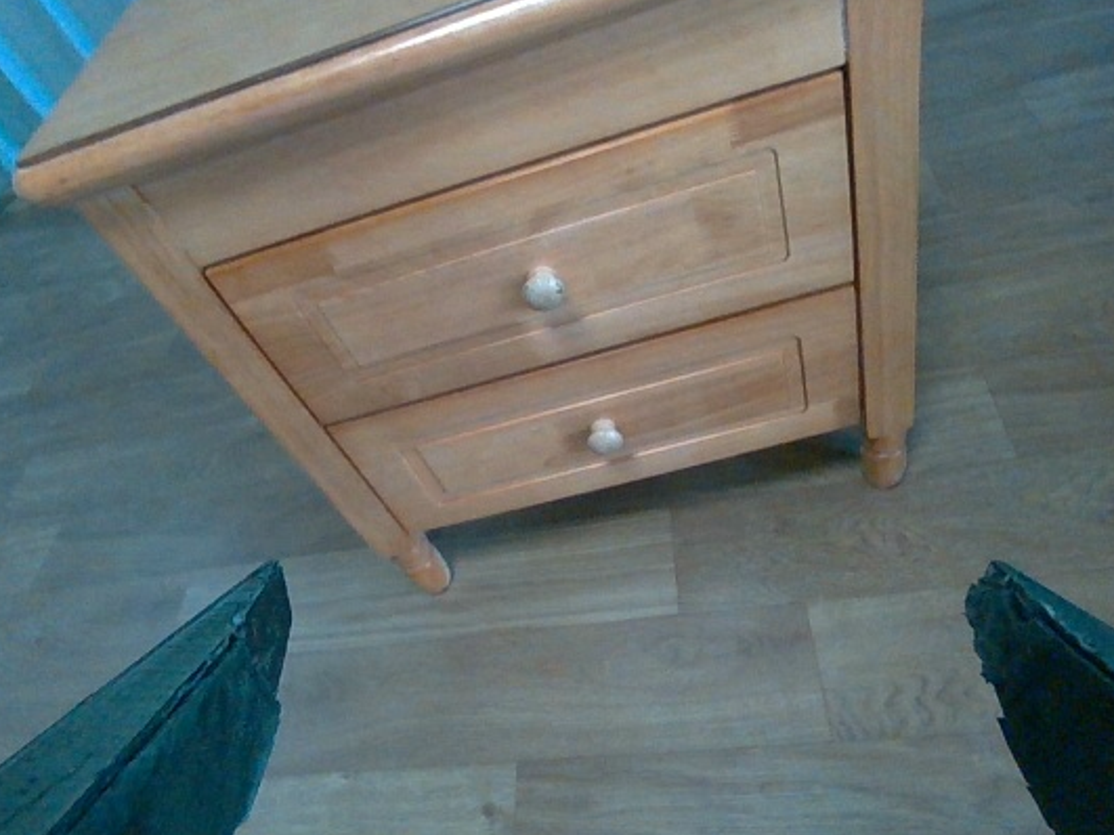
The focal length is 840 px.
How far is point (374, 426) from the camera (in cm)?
59.4
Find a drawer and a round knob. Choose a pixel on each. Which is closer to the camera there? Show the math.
Drawer: at (760, 378), depth ≈ 58.6 cm
Round knob: at (546, 290), depth ≈ 49.3 cm
Depths: 49.3 < 58.6
Closer to the camera: round knob
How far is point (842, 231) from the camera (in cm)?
49.5
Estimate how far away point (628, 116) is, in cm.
43.4
